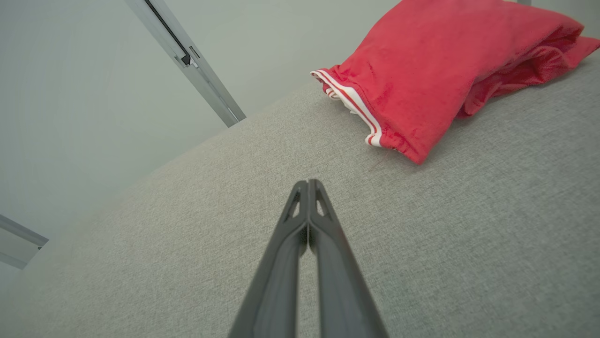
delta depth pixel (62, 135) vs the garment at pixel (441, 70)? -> 0.507 m more distance.
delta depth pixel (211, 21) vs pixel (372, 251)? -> 0.435 m more distance.
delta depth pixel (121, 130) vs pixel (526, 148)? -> 0.556 m more distance.
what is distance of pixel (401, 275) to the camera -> It's about 0.147 m away.
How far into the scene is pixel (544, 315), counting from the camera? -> It's 0.110 m away.
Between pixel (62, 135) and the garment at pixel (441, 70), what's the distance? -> Just about 0.999 m.
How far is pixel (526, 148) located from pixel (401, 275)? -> 0.132 m
